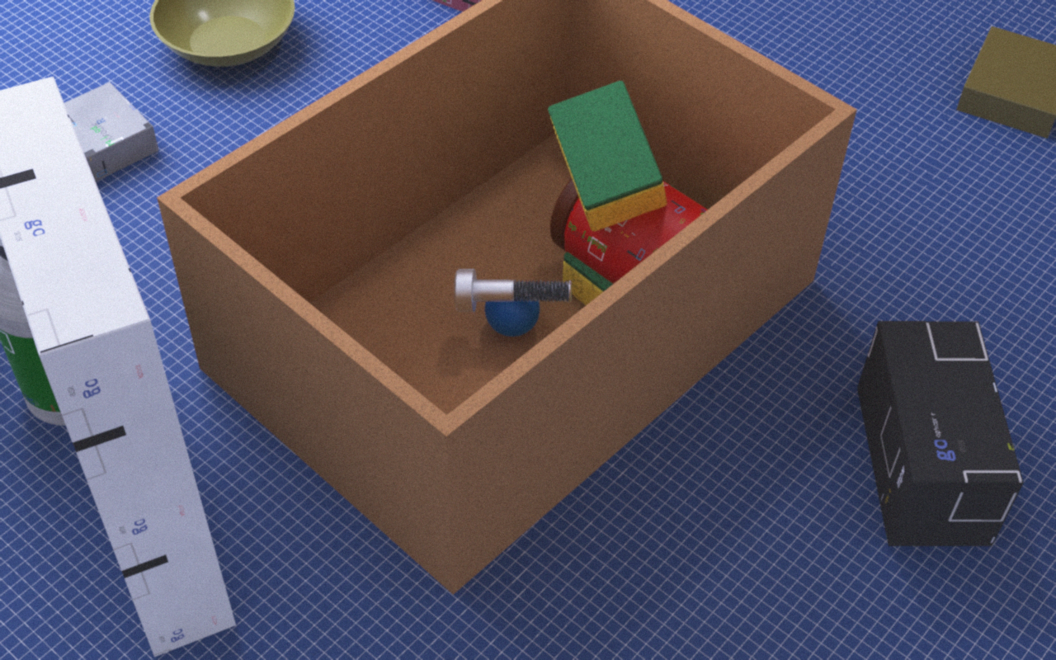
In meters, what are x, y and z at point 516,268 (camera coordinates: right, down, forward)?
(-0.008, -0.047, 1.085)

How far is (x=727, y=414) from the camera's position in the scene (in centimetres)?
100.3

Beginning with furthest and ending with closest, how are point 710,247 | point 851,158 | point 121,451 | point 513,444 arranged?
1. point 851,158
2. point 710,247
3. point 513,444
4. point 121,451

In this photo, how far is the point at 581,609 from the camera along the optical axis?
0.901 m

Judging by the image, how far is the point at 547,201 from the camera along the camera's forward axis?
3.714 feet

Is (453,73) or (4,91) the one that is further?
(453,73)

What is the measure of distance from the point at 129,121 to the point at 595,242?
0.404m

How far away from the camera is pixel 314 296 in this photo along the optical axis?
1.059m

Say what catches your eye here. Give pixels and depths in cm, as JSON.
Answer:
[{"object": "sponge", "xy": [608, 156], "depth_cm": 98.2}]

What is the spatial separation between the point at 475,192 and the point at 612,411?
278mm

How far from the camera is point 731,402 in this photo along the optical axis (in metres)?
1.010

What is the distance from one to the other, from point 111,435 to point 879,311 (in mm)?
592

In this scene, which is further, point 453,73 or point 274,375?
point 453,73

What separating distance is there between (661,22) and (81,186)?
471mm

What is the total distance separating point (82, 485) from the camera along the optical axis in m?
0.955

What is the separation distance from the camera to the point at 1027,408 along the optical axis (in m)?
1.011

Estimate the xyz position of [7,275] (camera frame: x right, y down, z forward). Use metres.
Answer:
(-0.326, -0.034, 0.896)

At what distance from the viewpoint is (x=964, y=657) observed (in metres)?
0.885
